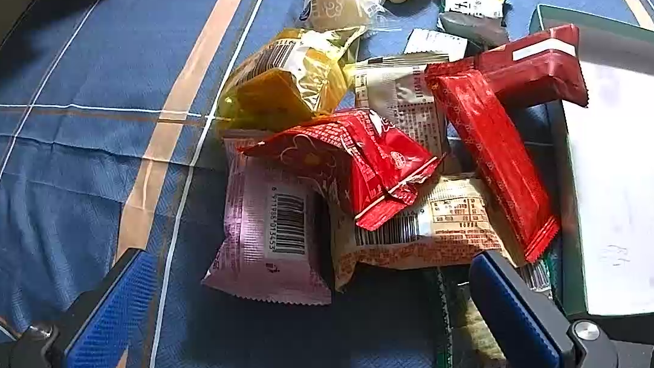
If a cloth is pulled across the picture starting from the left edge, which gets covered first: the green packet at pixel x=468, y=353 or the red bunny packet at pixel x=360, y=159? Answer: the red bunny packet
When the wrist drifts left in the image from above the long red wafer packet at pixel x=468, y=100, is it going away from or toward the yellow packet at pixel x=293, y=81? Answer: toward
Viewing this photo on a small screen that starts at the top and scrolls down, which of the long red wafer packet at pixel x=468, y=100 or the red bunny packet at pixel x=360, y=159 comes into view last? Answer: the red bunny packet
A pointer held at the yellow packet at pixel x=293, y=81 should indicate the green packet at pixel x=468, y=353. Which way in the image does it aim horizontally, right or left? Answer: right
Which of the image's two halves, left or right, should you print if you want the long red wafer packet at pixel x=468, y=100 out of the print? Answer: left
